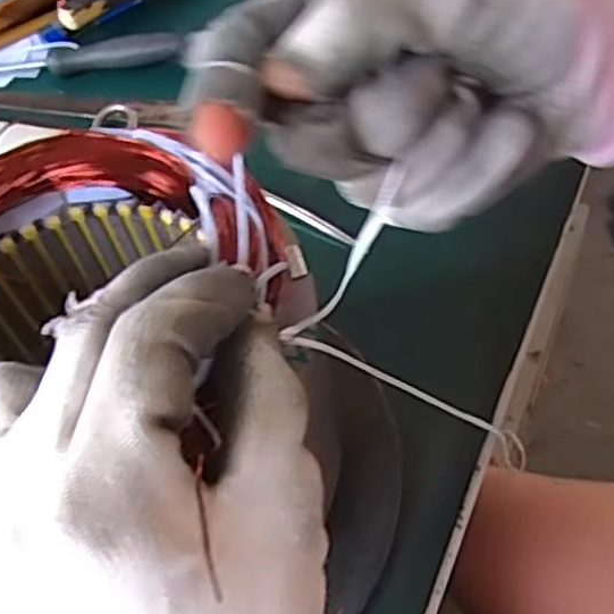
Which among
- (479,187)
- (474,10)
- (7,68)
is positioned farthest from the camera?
(7,68)

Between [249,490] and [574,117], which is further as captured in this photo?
[574,117]

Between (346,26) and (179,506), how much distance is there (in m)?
0.115

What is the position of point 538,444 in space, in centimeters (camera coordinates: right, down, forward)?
(34.5, 19.8, 115.2)

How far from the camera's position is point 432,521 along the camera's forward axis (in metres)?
0.359

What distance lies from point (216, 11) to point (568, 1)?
475mm

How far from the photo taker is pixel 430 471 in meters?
0.365

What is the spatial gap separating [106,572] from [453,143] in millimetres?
128

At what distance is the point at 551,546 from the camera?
0.564 m

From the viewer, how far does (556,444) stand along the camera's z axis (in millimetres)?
1143

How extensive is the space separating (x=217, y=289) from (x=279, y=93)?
0.055 m

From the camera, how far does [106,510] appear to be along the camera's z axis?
168 mm

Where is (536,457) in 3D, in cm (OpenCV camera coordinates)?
(34.0, 21.7, 114.9)

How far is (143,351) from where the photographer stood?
0.181 meters

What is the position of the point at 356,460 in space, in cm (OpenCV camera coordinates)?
(2.3, 6.7, 35.6)

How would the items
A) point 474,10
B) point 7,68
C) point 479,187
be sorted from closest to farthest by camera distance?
1. point 474,10
2. point 479,187
3. point 7,68

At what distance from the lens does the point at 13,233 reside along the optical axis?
29.1 cm

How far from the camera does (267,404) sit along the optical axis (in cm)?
20.3

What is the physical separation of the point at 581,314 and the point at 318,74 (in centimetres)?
100.9

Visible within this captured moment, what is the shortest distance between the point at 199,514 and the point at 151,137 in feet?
0.458

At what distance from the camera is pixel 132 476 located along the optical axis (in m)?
0.171

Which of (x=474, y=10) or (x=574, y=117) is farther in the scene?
(x=574, y=117)
